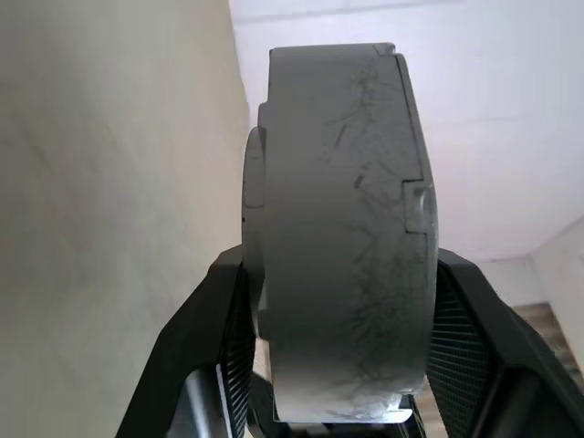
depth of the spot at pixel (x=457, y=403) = 0.070 m
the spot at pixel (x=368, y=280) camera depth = 0.069 m
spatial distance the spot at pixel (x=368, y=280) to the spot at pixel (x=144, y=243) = 0.162 m
